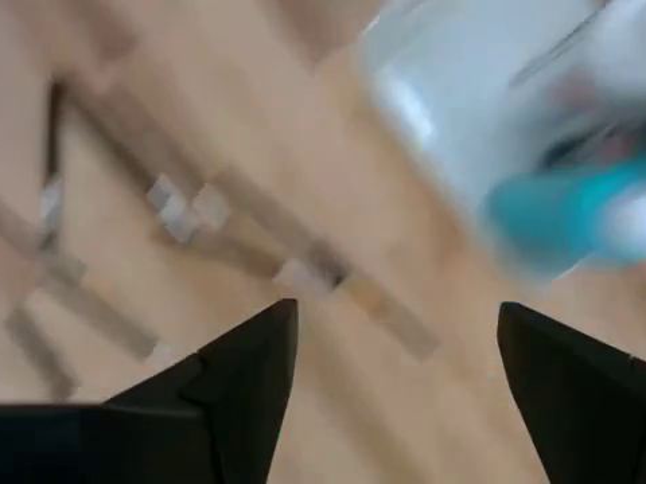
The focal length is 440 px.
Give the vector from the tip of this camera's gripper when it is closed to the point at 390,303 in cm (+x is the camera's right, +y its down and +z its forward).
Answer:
(3.6, 3.0, 24.4)

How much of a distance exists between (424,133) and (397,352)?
177 mm

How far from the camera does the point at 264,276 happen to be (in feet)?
1.172

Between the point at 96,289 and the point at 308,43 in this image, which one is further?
the point at 96,289

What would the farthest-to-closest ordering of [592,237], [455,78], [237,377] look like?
[455,78] > [592,237] > [237,377]

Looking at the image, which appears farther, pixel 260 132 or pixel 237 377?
pixel 260 132

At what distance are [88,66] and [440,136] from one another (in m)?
0.276

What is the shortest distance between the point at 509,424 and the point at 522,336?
0.320m

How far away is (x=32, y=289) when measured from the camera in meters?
0.371

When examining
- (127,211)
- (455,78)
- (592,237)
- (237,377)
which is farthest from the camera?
(127,211)

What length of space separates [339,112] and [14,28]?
25.3 centimetres

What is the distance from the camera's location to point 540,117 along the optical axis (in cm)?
32.6

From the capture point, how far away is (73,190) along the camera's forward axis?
1.182 ft

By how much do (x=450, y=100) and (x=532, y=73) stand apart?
0.218 ft

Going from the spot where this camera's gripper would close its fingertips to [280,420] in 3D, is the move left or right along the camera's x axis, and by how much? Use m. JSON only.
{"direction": "left", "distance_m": 0.028}

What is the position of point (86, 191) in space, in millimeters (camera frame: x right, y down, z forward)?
(-185, -40, 360)

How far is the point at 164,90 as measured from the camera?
34.7cm

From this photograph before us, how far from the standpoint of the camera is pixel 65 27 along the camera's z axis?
34.7 centimetres

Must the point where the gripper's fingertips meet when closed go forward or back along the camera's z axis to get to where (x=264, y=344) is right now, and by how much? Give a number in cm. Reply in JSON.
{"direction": "back", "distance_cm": 2.7}

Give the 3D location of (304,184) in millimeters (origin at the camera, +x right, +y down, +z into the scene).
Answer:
(-14, -45, 347)

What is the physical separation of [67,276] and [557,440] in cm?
38.2

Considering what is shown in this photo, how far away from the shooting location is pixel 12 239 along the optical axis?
0.368 meters

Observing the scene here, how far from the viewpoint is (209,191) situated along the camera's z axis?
353 mm

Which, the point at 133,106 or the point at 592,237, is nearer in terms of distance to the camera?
the point at 592,237

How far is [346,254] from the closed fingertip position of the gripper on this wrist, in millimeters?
243

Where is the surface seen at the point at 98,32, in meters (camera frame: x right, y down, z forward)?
(-0.169, -0.159, 0.346)

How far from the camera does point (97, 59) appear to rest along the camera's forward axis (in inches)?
13.70
